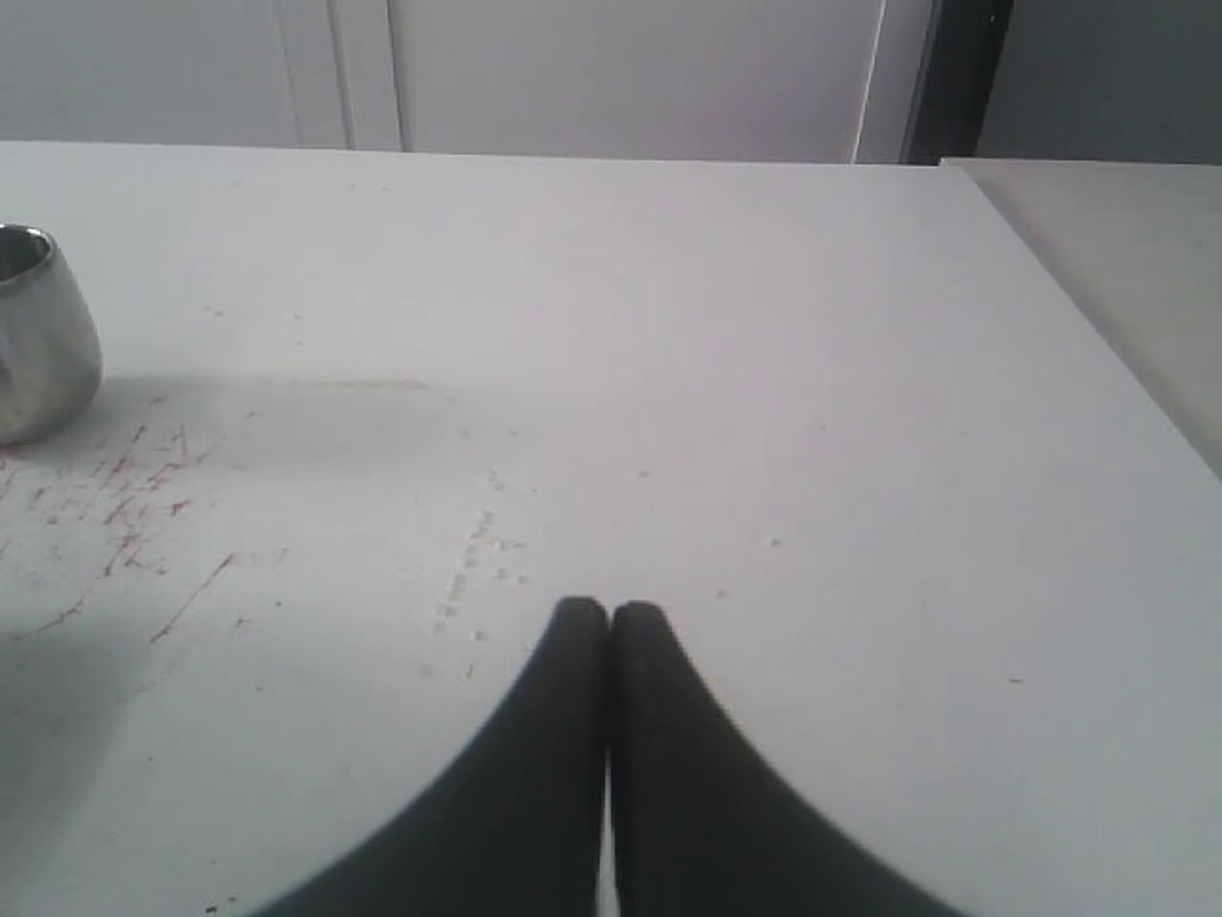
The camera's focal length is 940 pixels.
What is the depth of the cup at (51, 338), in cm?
39.5
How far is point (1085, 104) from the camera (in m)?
1.03
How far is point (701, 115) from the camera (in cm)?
114.0
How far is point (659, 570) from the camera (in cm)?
35.6
